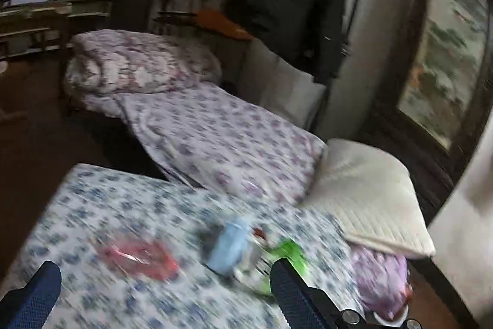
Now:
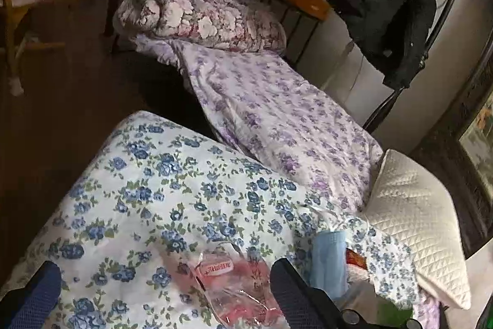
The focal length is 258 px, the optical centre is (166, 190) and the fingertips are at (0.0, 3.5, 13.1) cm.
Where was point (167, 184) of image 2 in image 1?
[96, 206]
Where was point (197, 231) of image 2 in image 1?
[118, 231]
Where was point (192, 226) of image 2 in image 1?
[114, 229]
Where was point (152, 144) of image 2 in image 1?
[86, 184]
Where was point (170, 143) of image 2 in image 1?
[98, 181]
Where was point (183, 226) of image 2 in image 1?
[108, 230]
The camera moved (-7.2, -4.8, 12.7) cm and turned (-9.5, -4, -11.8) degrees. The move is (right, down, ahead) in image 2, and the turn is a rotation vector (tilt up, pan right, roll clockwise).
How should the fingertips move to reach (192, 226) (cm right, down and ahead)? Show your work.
In image 1: (114, 229)
Lens distortion: small
Without the rotation = (114, 229) rotated by (9.5, 4, 11.8) degrees = (130, 177)
Shift in x = 130 - 192 = -62 px
Pixels from centre = 130 - 166 = -36 px
Depth = (focal length * move right - pixels from centre * move ahead) / shift = (258 * (-7.2) - (-36) * 12.7) / (-62) = (-1857.6 - (-457.2)) / (-62) = -1400.4 / (-62) = 22.6 cm
Right of the camera = (x - centre x) * depth / focal length = (192 - 166) * 22.6 / 258 = 2.3 cm
Down from the camera = (y - centre y) * depth / focal length = (226 - 190) * 22.6 / 258 = 3.2 cm
Offset = (right, down, depth) - fingertips = (2.3, 3.2, 22.6) - (0.0, 3.5, 13.1) = (2.3, -0.3, 9.5) cm
Between the fingers? no
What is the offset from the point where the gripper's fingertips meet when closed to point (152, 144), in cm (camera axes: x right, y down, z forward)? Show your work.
In image 1: (86, 184)
Lens distortion: too large to triangulate
Estimated depth ~ 25.7 cm
Right of the camera = (x - centre x) * depth / focal length = (152 - 166) * 25.7 / 258 = -1.4 cm
Down from the camera = (y - centre y) * depth / focal length = (144 - 190) * 25.7 / 258 = -4.6 cm
Offset = (right, down, depth) - fingertips = (-1.4, -4.6, 25.7) - (0.0, 3.5, 13.1) = (-1.4, -8.1, 12.6) cm
Between the fingers? no
